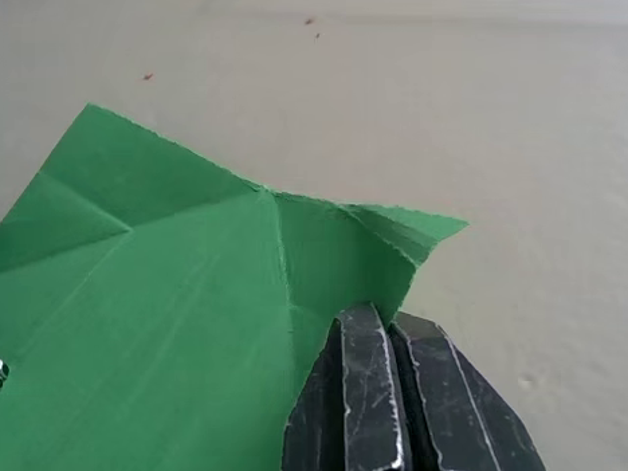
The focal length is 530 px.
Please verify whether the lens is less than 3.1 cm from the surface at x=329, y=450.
No

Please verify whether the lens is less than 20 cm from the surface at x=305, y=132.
Yes

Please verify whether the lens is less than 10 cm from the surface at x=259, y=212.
No

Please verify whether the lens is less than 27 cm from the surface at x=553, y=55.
Yes

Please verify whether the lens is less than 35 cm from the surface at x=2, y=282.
Yes

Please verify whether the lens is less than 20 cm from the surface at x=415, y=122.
Yes

